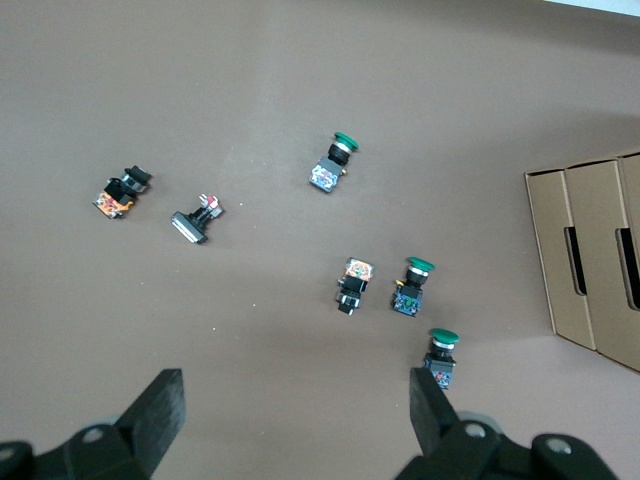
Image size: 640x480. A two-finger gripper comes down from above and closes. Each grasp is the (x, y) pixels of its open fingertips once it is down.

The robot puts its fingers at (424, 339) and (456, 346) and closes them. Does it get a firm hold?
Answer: Yes

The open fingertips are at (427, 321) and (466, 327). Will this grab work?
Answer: No

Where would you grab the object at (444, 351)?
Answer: [[419, 349], [459, 358]]

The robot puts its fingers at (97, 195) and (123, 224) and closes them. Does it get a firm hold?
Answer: Yes

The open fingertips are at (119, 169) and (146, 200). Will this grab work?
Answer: Yes

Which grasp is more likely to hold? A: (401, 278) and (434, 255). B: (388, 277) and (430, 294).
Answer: B

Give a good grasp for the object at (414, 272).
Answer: [[392, 278], [426, 291]]

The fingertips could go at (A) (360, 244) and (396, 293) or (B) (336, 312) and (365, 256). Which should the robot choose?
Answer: B

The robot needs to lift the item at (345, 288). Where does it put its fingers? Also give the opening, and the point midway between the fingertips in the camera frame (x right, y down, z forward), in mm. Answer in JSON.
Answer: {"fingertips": [[333, 277], [369, 292]], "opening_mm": 55, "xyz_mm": [40, 61, 545]}

